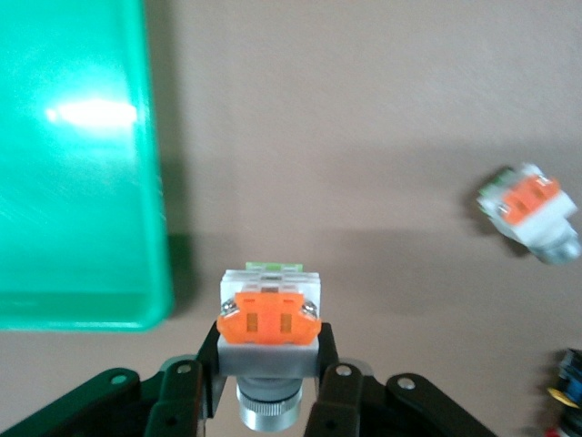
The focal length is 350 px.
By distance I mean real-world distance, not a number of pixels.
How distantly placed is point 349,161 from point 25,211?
237 millimetres

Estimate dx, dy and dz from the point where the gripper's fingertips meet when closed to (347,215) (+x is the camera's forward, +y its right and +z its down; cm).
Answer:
(8.3, 4.8, -6.7)

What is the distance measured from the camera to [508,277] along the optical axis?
0.830 feet

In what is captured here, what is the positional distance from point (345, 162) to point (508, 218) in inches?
4.21

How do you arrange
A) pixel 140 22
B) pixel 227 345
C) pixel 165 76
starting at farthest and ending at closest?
pixel 165 76 > pixel 140 22 > pixel 227 345

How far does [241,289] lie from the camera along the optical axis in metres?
0.125

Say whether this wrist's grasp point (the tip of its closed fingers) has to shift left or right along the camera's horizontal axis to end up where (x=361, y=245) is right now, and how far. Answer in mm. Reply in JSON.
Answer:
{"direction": "right", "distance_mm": 59}

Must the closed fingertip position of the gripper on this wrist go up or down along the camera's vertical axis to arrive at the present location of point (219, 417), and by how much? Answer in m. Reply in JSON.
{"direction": "down", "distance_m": 0.101}

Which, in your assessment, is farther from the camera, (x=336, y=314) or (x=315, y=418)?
(x=336, y=314)

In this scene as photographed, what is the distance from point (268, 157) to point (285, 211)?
0.039 m

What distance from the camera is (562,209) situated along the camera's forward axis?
8.26 inches

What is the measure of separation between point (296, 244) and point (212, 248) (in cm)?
6.2

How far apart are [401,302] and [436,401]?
0.544ft

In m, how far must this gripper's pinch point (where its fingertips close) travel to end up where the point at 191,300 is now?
0.124

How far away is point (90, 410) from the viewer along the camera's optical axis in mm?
94

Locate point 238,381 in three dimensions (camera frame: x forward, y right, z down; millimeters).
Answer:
(134, -21, 61)

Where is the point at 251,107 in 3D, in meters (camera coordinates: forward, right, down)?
(0.232, -0.028, -0.075)

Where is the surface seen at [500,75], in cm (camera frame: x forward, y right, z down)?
(22.0, 13.0, -9.3)

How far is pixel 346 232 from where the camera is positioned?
0.250m

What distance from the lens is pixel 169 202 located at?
250 mm

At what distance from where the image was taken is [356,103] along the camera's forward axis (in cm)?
22.8

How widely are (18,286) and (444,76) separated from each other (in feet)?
1.125

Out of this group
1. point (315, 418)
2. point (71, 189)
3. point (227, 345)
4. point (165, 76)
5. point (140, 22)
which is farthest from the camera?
point (71, 189)

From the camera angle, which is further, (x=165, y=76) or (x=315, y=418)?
(x=165, y=76)

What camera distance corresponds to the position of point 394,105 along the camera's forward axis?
0.747 ft

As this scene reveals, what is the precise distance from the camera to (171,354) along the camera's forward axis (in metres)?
0.280

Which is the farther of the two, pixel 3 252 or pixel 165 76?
pixel 3 252
